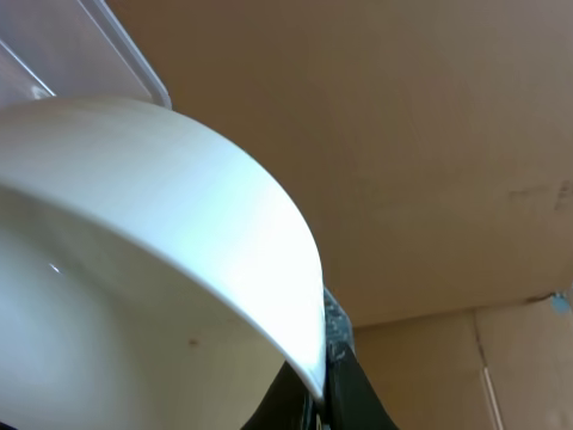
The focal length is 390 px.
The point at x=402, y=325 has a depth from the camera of 131.4 cm.
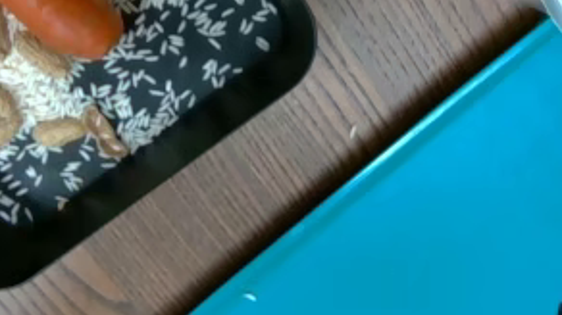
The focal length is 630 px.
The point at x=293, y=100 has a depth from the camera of 29.3 cm.
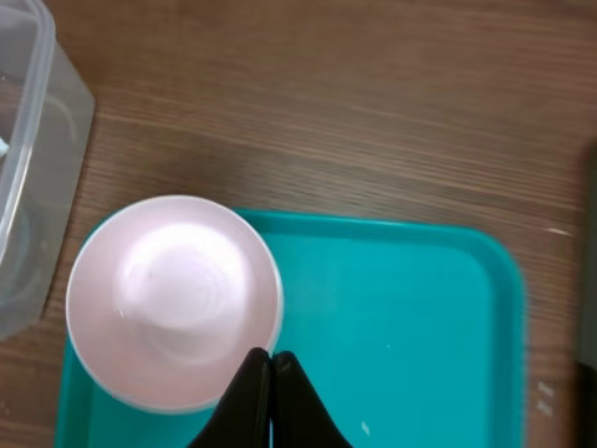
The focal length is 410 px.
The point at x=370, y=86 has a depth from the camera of 30.7 cm.
